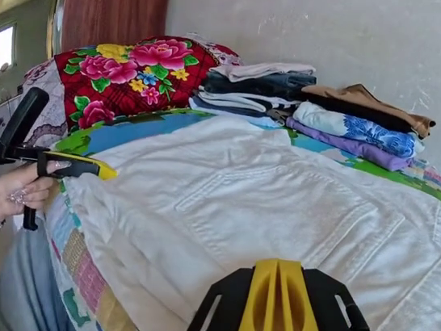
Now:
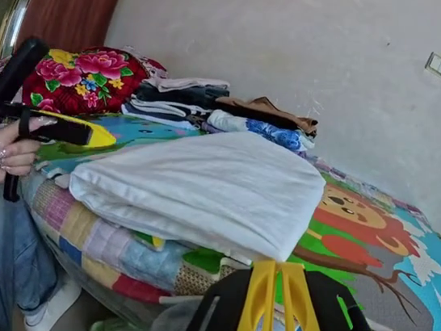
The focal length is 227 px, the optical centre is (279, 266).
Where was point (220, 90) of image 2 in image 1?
[305, 77]
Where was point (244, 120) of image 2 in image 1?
[341, 117]
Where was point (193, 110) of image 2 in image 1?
[274, 102]
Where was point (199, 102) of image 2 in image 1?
[282, 93]
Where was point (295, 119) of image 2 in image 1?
[406, 117]
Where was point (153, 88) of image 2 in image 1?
[223, 78]
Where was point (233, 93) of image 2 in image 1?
[320, 80]
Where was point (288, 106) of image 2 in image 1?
[390, 97]
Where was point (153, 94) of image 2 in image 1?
[223, 84]
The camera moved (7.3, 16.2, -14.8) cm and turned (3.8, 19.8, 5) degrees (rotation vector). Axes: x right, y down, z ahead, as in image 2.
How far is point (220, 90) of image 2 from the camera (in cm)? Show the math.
Same point in image 1: (305, 77)
Lens distortion: too large to triangulate
Estimated depth ≈ 90.2 cm
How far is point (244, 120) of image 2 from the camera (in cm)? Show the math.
Same point in image 1: (341, 117)
Lens distortion: too large to triangulate
Estimated depth ≈ 80.5 cm
